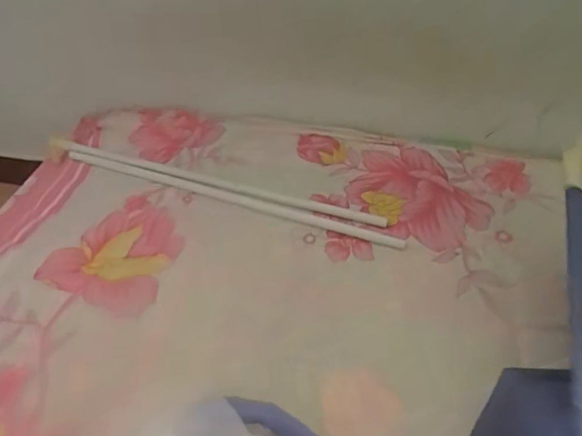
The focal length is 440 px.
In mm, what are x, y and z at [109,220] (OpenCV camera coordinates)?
(-277, 3, 674)

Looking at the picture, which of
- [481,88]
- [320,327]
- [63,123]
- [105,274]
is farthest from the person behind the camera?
[63,123]

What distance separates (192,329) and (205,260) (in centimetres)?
10.7

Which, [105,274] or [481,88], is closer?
[105,274]

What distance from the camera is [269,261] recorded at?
2.034 ft

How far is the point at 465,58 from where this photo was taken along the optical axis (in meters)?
0.645

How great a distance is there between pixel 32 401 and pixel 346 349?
35.4 cm

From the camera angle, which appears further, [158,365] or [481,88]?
[481,88]

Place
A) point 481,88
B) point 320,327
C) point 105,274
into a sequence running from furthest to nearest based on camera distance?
point 481,88, point 105,274, point 320,327

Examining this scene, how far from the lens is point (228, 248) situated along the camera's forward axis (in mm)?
641

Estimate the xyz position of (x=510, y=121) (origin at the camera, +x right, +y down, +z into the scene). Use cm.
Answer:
(37.4, -16.5, 75.3)

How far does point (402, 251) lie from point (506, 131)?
0.324 m

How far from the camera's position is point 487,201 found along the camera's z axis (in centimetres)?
70.3

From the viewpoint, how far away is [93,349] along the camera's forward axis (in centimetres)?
53.7

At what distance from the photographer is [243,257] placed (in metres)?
0.627

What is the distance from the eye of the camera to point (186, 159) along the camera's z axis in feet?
2.517

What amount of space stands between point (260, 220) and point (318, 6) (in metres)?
0.339

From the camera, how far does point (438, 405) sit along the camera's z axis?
481 mm

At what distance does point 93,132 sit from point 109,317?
450mm

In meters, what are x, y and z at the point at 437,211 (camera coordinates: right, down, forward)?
(0.225, -0.011, 0.683)

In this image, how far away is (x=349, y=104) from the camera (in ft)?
2.412

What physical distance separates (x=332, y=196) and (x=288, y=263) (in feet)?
0.481

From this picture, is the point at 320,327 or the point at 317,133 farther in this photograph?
the point at 317,133
